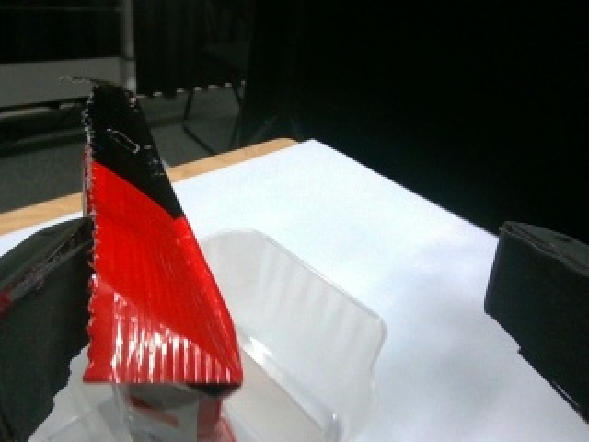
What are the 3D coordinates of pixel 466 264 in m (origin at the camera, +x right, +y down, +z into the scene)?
(0.190, 0.048, 0.463)

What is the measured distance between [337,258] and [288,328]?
15.2 centimetres

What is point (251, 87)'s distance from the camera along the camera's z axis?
1526mm

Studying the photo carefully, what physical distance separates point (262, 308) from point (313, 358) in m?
0.052

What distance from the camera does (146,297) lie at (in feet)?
0.232

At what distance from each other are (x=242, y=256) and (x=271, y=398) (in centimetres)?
9.9

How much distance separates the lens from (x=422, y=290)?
0.413m

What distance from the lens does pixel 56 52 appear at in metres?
1.584

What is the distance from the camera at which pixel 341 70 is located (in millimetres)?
1388

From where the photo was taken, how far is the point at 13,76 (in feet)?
4.465

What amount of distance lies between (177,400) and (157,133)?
80.81 inches

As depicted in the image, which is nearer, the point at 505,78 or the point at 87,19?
the point at 505,78

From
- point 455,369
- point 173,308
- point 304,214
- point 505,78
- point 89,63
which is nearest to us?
point 173,308

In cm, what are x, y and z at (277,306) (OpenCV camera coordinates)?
(-1.3, 6.2, 29.0)

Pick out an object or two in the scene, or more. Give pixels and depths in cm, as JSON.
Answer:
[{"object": "pouch", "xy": [144, 284], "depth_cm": 7.2}, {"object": "tray", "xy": [310, 312], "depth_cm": 27.1}]

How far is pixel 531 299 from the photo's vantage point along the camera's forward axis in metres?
0.085

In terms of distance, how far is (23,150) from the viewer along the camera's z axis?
5.312ft

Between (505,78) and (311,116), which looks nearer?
(505,78)
